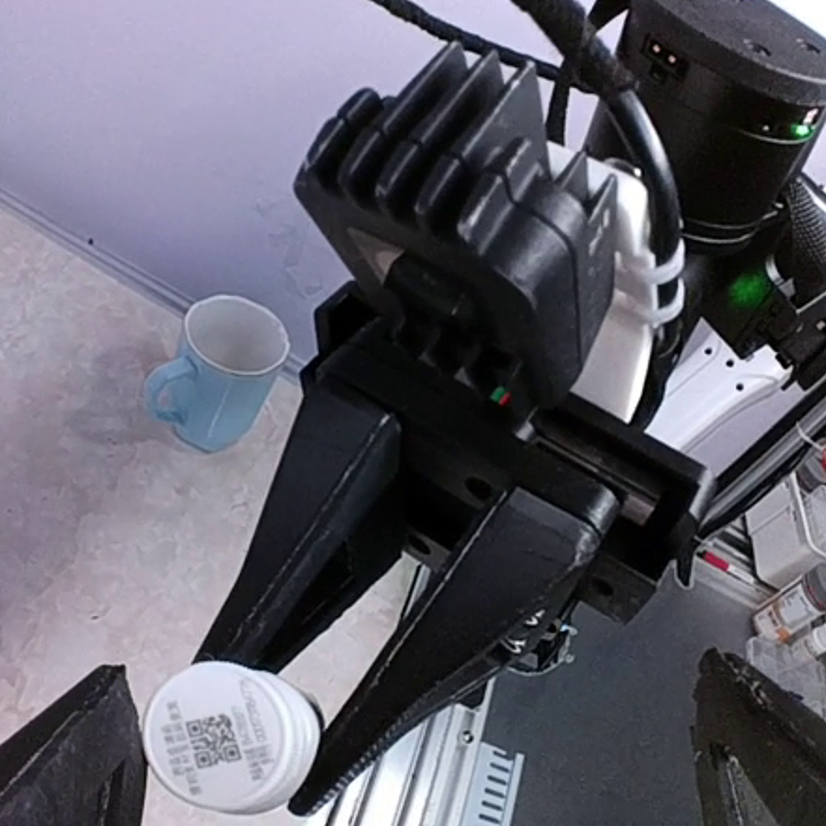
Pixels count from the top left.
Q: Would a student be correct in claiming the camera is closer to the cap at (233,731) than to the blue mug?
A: Yes
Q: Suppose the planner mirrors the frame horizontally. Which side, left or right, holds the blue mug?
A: Right
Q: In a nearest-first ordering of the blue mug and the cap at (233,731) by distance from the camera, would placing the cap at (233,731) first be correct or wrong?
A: Correct
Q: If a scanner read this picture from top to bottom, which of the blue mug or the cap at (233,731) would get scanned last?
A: The cap
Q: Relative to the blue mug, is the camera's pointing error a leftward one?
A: No
